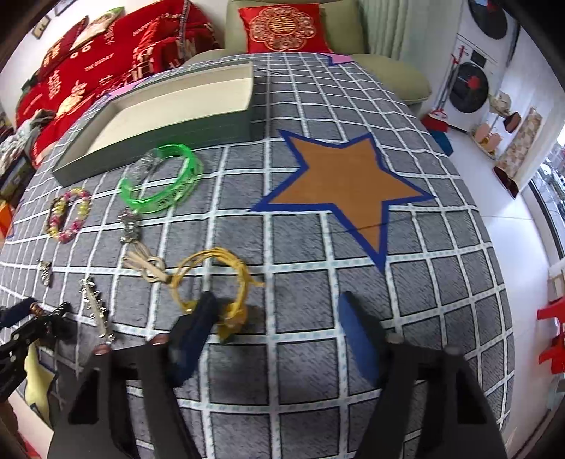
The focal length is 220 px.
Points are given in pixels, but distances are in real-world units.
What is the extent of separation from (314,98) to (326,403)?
32.4 centimetres

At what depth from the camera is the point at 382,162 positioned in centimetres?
18.3

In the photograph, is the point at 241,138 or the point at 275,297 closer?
the point at 275,297

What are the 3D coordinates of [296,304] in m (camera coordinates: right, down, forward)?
(0.011, 0.037, 0.124)

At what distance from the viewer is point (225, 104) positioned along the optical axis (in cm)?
23.9

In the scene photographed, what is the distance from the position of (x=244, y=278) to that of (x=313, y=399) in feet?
0.272

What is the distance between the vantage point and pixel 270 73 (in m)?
0.306

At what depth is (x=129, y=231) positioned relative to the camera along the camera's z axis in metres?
0.150

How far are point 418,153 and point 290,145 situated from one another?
149mm

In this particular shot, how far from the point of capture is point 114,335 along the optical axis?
0.111 meters

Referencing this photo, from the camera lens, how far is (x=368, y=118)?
8.87 inches

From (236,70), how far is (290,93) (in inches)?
4.60

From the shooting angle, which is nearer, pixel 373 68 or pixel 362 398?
pixel 362 398

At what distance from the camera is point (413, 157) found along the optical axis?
0.623ft

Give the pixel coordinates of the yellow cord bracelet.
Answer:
(215, 279)

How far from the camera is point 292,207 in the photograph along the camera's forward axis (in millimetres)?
157

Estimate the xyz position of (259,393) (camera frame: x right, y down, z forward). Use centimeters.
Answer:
(-1.0, 8.5, 9.9)
